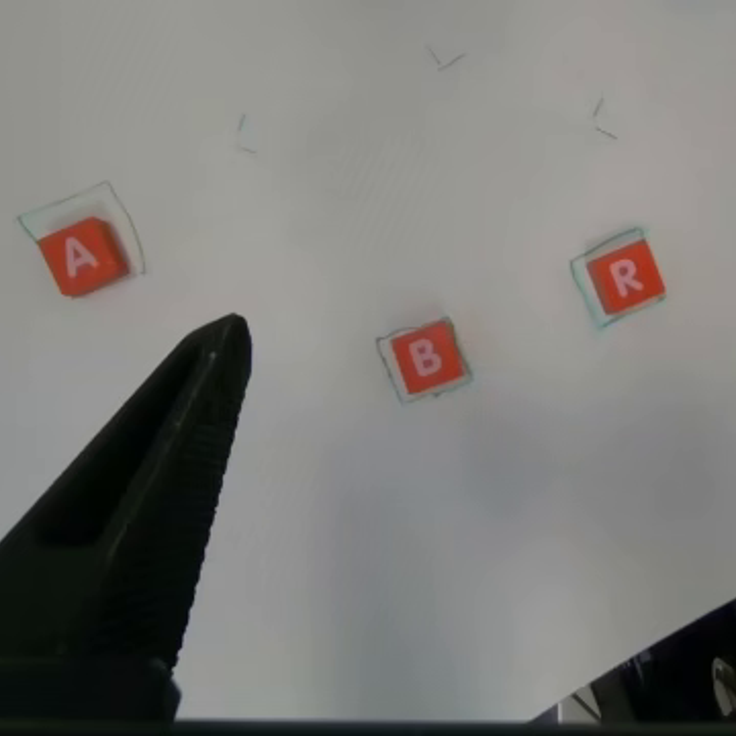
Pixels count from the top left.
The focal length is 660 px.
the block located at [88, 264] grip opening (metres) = 0.03
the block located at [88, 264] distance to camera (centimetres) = 32
